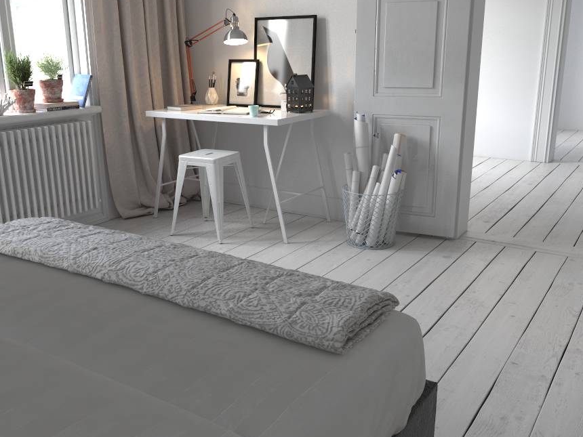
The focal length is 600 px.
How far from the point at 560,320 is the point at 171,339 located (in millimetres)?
2009

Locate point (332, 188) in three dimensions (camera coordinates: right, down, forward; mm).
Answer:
(289, -210, 4251)

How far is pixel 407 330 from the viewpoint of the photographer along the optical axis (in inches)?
58.5

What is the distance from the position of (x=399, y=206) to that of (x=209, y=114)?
53.2 inches

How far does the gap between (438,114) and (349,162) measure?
606 mm

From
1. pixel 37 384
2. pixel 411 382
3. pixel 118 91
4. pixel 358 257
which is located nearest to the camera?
pixel 37 384

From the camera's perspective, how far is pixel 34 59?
3.78 m

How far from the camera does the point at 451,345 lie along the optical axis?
2501mm

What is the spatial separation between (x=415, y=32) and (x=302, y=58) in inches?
32.0

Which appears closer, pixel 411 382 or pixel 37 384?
pixel 37 384

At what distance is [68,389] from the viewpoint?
1.08 metres

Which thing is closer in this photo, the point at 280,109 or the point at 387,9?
the point at 387,9

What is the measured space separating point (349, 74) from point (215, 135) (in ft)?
3.92

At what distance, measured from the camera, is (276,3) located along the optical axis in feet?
13.6

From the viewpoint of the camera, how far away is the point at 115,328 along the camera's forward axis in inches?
55.3

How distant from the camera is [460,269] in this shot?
3.33 meters

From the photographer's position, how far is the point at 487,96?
21.3 ft

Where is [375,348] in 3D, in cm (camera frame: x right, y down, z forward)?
(19, 30, 138)

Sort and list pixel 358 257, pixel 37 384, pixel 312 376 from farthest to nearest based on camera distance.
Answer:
pixel 358 257
pixel 312 376
pixel 37 384

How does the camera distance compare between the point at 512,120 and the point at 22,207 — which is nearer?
the point at 22,207

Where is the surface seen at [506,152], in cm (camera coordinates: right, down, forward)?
(230, -71, 652)

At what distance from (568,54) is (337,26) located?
584 centimetres

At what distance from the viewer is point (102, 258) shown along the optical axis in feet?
5.64
